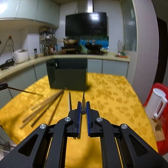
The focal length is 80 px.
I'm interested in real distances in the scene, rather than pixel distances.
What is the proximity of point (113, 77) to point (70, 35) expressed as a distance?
1.335 m

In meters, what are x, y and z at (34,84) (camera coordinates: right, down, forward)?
(-0.352, 0.001, 0.485)

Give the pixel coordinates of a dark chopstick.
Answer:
(83, 110)

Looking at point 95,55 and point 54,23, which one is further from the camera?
point 54,23

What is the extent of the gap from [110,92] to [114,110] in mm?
132

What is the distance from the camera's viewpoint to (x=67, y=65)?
400 millimetres

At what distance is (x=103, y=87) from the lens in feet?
1.440

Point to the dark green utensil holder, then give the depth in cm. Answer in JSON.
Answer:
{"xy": [68, 78], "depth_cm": 38.4}

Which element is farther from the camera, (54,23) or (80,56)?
(54,23)

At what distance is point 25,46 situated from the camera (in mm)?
1017

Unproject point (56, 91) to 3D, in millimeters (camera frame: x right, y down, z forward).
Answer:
(-148, 38, 413)

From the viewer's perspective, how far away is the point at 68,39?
120.3 centimetres

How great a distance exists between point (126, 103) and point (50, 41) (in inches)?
69.47

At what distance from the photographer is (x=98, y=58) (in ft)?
3.497

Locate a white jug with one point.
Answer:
[156, 103]

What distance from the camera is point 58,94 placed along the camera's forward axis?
1.226 ft

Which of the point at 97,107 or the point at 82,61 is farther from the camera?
the point at 82,61

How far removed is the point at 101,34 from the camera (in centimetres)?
126.2

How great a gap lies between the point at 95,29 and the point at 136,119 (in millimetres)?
1537

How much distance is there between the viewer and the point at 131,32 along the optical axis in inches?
30.12
